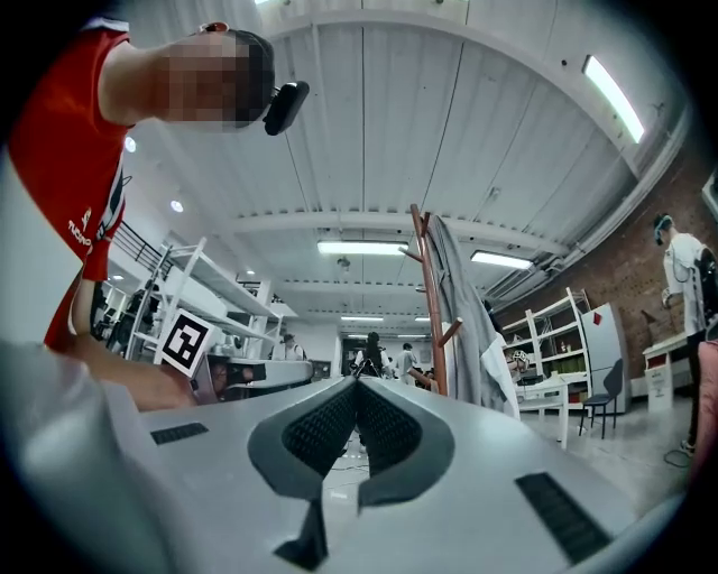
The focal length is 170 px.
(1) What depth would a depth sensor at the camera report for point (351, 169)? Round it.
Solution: ~153 cm
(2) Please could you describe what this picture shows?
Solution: A wide-angle view past a gripper's dark textured jaws shows a large indoor workspace with several people, white shelving, a brick wall and grey cloth hanging on a wooden stand.
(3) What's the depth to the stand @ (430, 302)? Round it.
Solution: ~47 cm
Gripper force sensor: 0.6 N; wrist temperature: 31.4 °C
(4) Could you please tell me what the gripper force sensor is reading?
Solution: 0.6 N
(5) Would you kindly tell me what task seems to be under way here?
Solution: It isn't clear, but the gripper's jaws look empty and a coat stand with cloth hanging on it is ahead.
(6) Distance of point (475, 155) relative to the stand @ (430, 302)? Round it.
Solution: ~180 cm
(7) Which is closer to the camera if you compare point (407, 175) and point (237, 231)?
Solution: point (407, 175)
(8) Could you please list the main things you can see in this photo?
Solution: Gripper jaws, people, shelves, wooden coat stand, chair, ceiling lights
